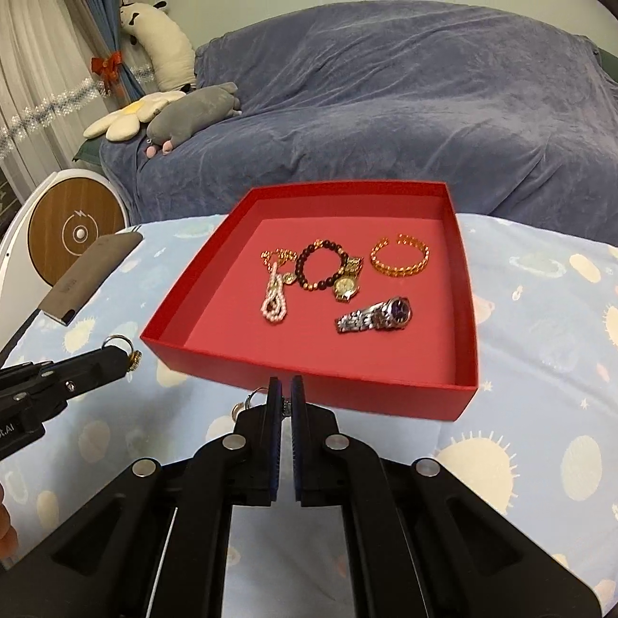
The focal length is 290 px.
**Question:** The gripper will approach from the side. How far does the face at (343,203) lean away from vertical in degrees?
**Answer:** 4 degrees

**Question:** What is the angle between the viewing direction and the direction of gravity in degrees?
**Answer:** 42 degrees

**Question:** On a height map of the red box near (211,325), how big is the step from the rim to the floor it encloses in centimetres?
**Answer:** 4.6 cm

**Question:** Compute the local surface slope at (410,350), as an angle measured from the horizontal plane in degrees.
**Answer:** 1 degree

